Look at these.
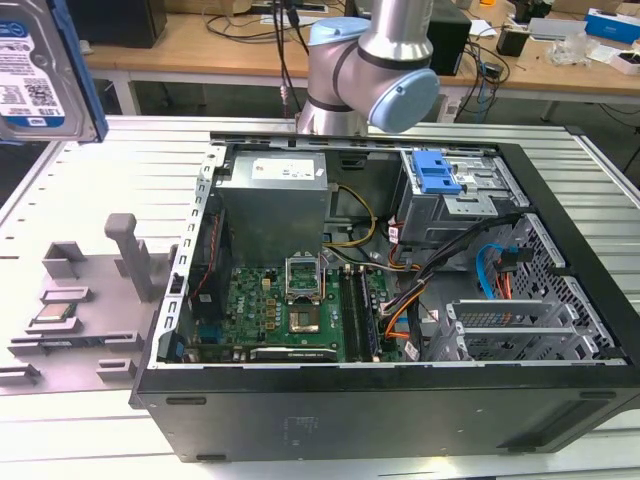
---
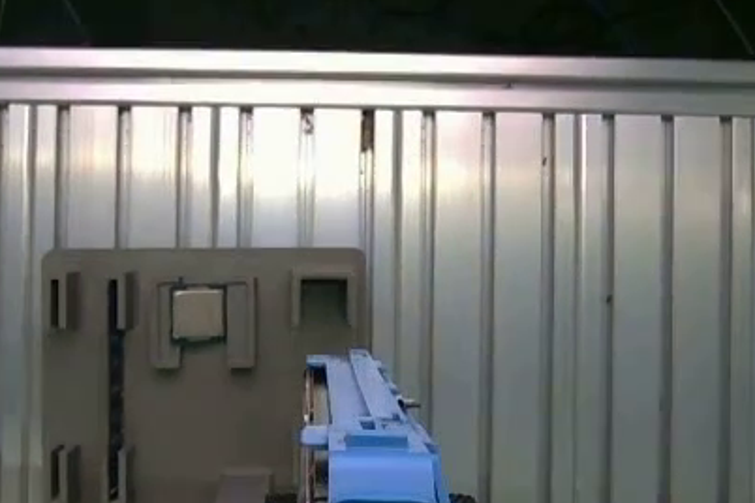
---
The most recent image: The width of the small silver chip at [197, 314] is 3.3 cm.
